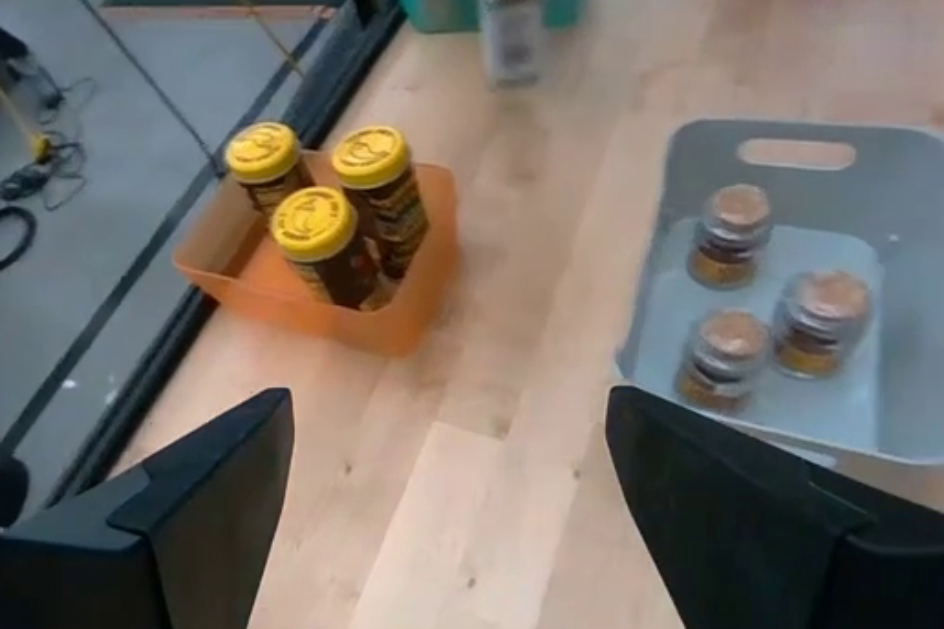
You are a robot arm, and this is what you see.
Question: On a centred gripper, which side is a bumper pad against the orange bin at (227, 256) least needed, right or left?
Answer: right

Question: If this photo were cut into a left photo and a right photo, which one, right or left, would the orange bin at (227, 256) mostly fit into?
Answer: left

